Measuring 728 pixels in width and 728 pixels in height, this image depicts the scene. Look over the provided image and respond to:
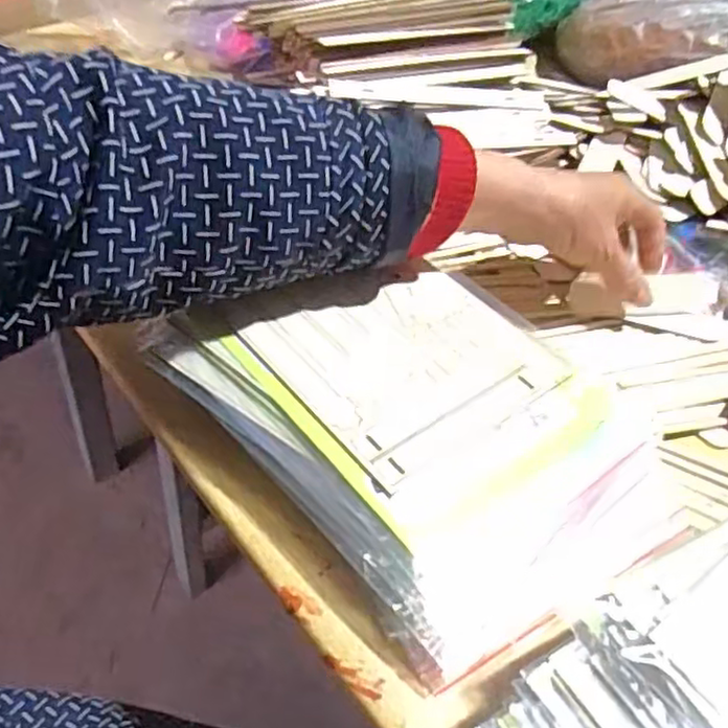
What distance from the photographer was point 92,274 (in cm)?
29.4

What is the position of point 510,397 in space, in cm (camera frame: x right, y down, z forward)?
(7.5, 1.7, 36.2)

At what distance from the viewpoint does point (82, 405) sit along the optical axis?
3.647 ft

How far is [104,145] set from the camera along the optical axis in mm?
284

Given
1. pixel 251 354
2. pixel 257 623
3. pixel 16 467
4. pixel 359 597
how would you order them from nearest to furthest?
pixel 359 597, pixel 251 354, pixel 257 623, pixel 16 467

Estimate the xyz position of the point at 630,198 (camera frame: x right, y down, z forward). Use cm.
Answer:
(16.9, -10.5, 44.9)

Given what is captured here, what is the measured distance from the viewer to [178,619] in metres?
1.034

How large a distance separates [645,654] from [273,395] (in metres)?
0.201

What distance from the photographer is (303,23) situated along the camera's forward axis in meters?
0.597

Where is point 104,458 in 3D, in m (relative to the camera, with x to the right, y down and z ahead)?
(-0.423, 0.154, 1.152)

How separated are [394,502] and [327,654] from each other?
0.244ft

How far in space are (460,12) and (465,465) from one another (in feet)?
1.560

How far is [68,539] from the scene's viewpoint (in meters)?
1.097

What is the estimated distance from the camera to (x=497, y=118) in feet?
2.044

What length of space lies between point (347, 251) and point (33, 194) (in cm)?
15.5

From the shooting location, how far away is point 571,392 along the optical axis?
0.368 metres

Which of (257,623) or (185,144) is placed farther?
(257,623)

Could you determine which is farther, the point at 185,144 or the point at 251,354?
the point at 251,354

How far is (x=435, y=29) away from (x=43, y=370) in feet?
2.825

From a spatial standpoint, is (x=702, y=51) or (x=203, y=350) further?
(x=702, y=51)

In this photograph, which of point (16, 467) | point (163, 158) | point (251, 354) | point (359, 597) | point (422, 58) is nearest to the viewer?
point (163, 158)

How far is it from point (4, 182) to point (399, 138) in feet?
0.616

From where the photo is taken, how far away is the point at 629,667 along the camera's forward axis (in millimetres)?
254
